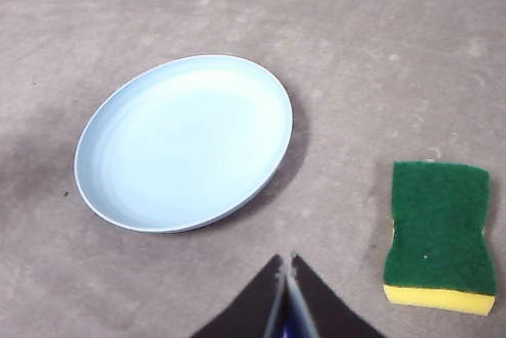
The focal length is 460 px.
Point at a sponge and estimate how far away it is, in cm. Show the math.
Pixel: (441, 236)
Edge pixels: (438, 307), (451, 164)
Size in pixels = √((451 - 438)² + (307 - 164)²) = 144 px
Physical size ≈ 10.3 cm
Distance = focal length × physical size / size in pixels = 460 × 10.3 / 144 = 32.9 cm
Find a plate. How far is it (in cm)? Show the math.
Pixel: (185, 140)
Edge pixels: (79, 188), (289, 101)
Size in pixels = √((289 - 79)² + (188 - 101)²) = 227 px
Physical size ≈ 19.6 cm
Distance = focal length × physical size / size in pixels = 460 × 19.6 / 227 = 39.7 cm
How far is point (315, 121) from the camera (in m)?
0.43
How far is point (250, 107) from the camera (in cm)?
43.5
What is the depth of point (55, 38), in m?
0.57
